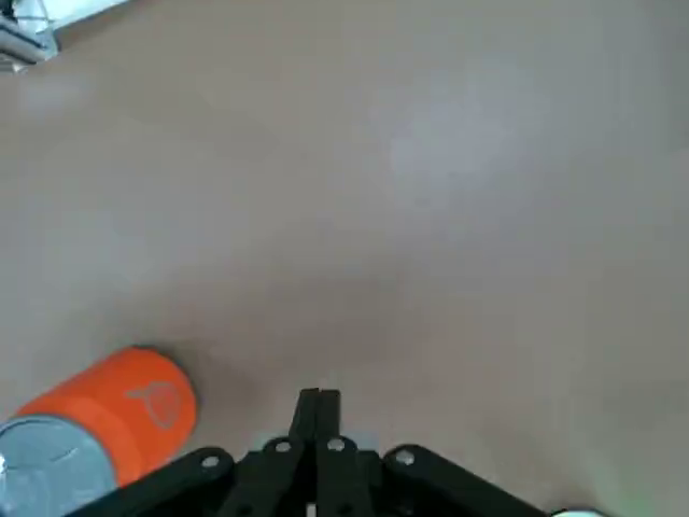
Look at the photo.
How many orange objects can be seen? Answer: Just one
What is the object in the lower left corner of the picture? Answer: It is an orange can with a silvery end, lying on its side.
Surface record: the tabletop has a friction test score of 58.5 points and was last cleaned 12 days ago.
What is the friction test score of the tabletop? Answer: 58.5 points
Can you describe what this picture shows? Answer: A black gripper reaches in from the bottom over a plain beige-grey surface, with an orange can lying at the lower left and part of a metallic object at the top left.
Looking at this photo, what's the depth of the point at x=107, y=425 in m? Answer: 0.48 m.
